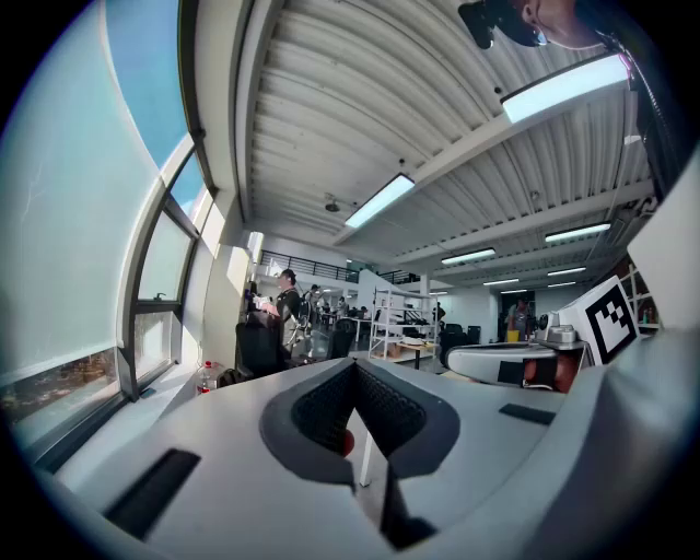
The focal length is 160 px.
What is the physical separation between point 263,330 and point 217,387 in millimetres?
799

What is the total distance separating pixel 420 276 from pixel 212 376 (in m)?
4.80

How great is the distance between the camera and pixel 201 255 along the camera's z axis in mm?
1483

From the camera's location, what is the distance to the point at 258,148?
137.2 centimetres

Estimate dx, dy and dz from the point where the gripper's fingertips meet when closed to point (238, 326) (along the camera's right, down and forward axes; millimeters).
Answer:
(-1150, 454, 1339)

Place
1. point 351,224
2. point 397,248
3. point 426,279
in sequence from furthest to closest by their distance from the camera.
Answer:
point 426,279
point 397,248
point 351,224

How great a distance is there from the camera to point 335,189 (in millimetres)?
2065

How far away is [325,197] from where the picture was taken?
2244mm

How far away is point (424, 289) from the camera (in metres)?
4.32

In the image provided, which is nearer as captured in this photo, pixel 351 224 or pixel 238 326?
pixel 238 326

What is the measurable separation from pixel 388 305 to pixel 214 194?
3625mm

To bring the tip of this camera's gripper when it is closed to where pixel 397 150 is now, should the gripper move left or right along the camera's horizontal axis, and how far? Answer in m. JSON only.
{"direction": "right", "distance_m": 0.450}

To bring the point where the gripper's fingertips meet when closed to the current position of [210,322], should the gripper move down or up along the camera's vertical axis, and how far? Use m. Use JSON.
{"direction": "down", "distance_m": 0.449}

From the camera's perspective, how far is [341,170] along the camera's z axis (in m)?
1.72

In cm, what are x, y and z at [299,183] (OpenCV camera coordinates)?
(-69.2, -124.3, 196.1)

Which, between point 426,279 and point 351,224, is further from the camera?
point 426,279

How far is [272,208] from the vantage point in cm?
253.8

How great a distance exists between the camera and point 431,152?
4.301ft

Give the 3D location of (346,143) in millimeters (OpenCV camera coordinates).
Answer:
(-51, -1307, 1359)

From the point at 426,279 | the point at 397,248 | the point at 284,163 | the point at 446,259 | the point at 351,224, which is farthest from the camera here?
the point at 426,279

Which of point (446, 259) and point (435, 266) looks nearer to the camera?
point (446, 259)

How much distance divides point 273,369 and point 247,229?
246.6 centimetres

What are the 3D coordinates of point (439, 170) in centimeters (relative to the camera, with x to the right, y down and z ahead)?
(85.8, -104.5, 133.5)

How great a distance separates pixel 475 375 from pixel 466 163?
2.08 meters

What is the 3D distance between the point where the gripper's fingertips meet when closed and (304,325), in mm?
2117

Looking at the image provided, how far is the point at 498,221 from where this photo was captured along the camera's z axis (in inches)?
82.75

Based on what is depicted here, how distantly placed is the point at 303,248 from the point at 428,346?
419.0cm
